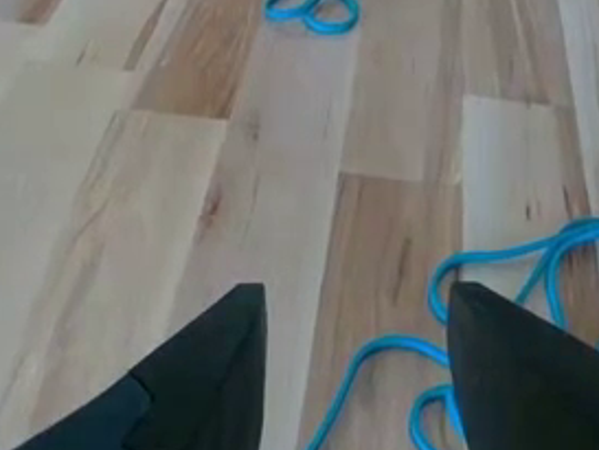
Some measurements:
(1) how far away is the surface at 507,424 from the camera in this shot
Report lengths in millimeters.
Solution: about 84 mm
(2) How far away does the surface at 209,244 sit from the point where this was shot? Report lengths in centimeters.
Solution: about 23.1 cm
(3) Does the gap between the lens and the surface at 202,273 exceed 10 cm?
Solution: yes
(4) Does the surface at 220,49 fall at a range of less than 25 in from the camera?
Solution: yes
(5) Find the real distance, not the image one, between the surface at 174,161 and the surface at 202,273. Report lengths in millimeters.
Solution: about 50 mm
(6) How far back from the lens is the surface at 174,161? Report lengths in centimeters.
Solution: about 25.4 cm
